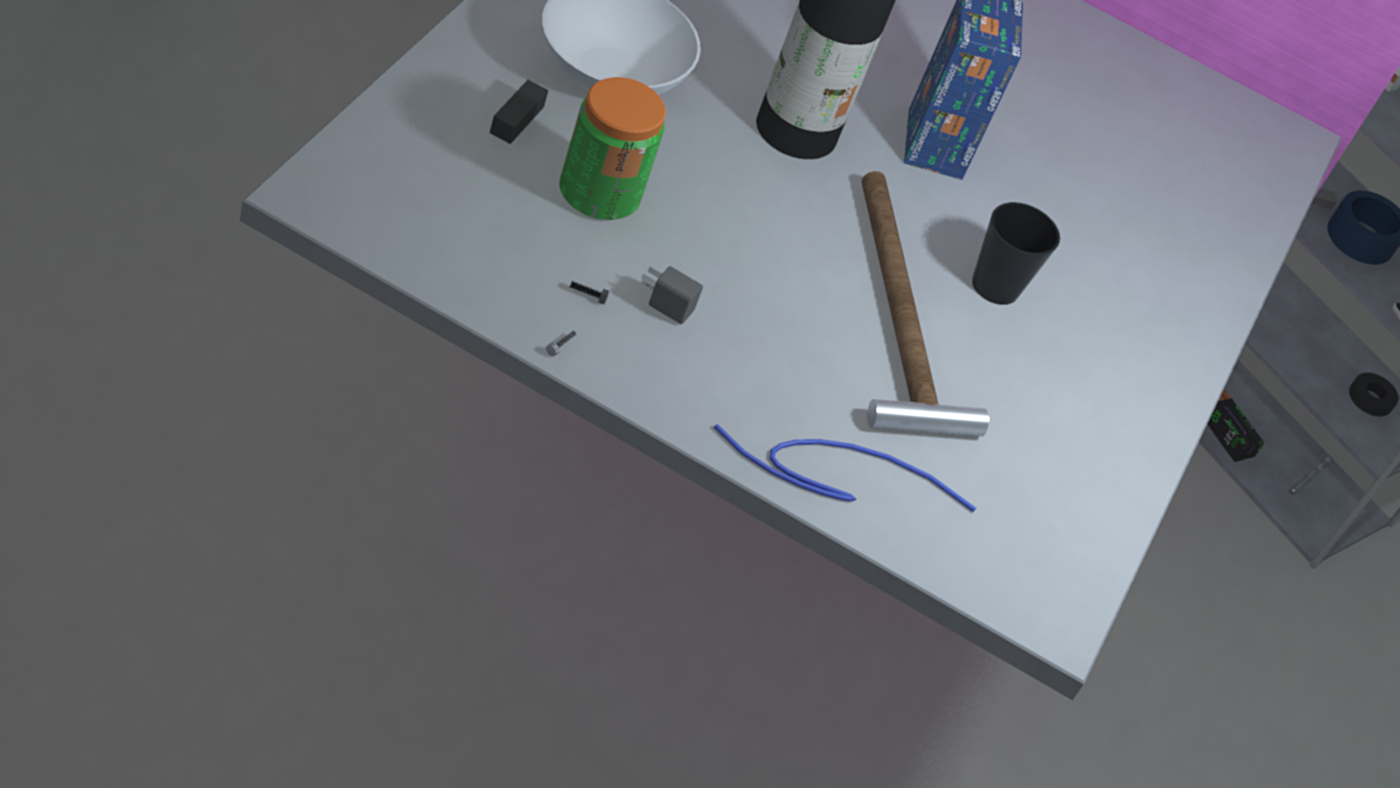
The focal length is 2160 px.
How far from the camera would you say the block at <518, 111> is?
around 2.12 m
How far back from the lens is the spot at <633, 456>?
around 3.08 m
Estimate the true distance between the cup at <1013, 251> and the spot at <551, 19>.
around 0.53 m
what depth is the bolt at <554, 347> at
around 1.94 m
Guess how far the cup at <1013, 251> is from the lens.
around 2.08 m
